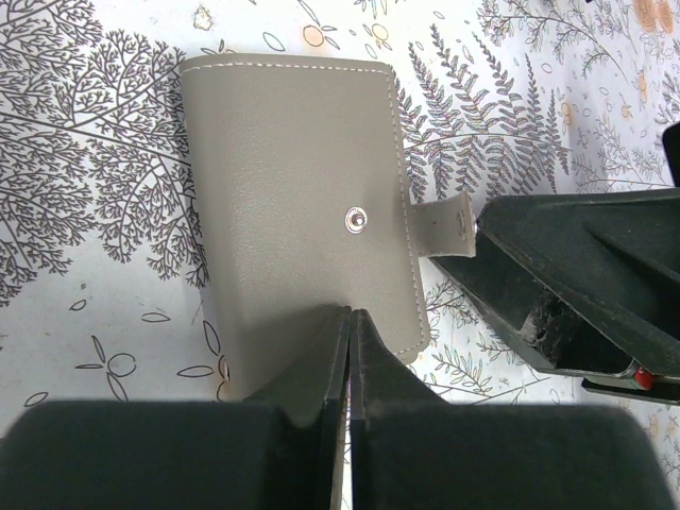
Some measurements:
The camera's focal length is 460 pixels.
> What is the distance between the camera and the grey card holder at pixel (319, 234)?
14 centimetres
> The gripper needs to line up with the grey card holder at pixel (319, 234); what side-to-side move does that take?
1 centimetre left
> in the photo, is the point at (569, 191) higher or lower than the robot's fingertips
higher
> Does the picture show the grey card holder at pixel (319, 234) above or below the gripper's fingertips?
above
